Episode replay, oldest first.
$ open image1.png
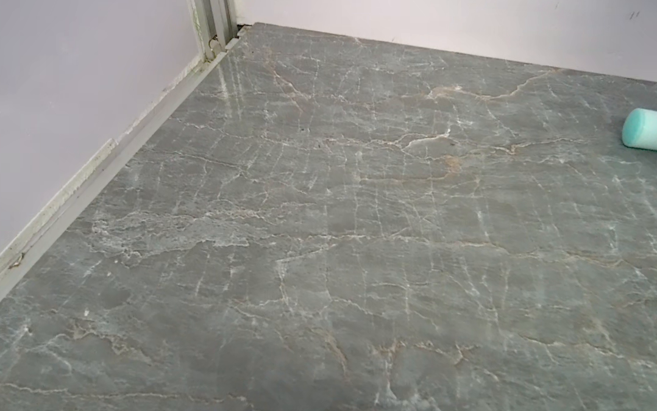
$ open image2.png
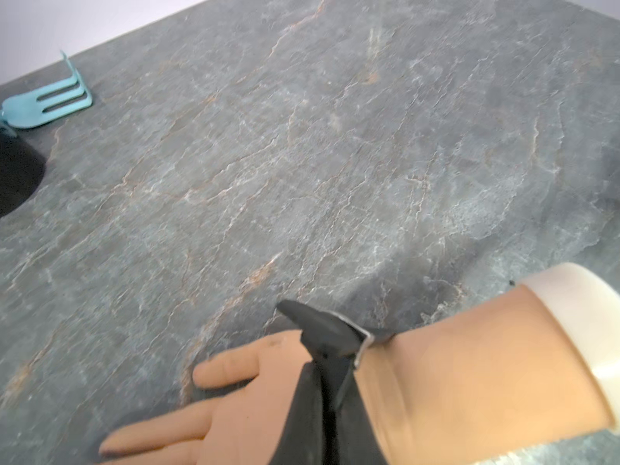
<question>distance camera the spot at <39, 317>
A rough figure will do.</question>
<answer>Its depth is about 20 cm.</answer>
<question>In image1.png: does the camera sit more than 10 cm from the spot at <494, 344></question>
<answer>yep</answer>
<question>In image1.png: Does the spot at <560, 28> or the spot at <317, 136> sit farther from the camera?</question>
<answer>The spot at <560, 28> sits farther back.</answer>
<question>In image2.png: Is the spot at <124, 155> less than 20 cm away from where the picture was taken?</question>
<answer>nope</answer>
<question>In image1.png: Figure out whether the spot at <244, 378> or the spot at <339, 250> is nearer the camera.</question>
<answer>The spot at <244, 378> is closest.</answer>
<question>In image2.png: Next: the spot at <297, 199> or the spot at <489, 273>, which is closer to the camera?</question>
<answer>It's the spot at <489, 273>.</answer>
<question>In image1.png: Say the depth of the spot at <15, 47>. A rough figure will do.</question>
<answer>Its depth is about 27 cm.</answer>
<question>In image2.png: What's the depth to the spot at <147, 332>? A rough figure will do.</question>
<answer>It's 19 cm away.</answer>
